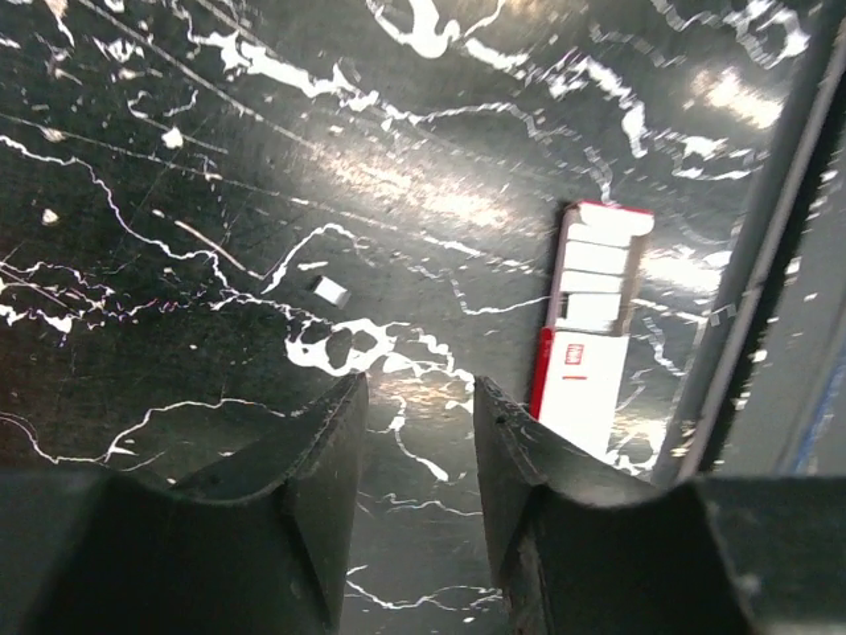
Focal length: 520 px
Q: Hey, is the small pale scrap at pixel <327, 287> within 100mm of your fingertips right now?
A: Yes.
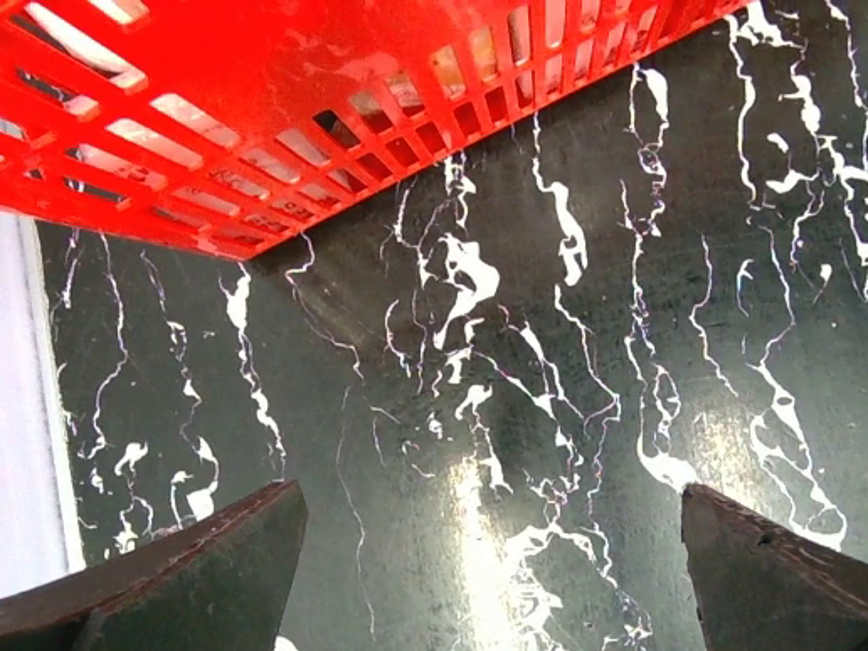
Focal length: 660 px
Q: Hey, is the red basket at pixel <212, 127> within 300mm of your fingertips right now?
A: Yes.
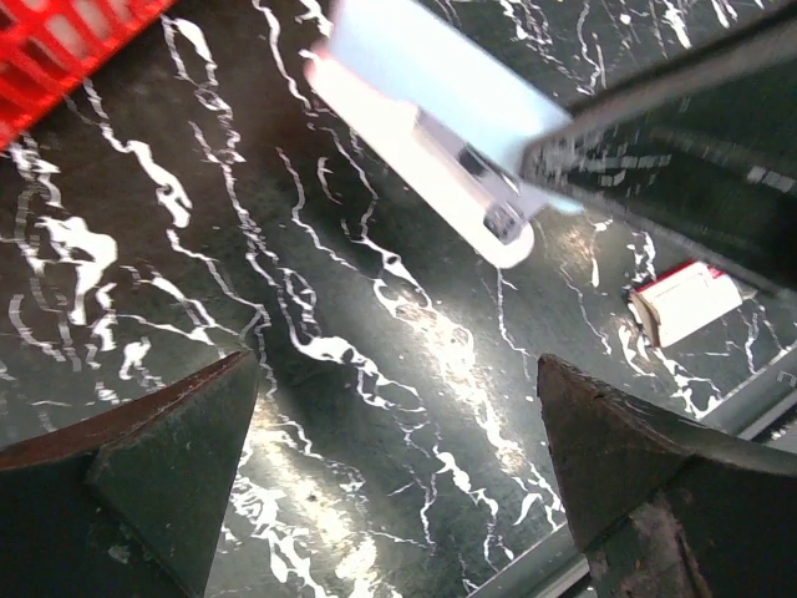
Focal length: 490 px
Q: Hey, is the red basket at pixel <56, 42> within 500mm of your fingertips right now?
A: Yes.
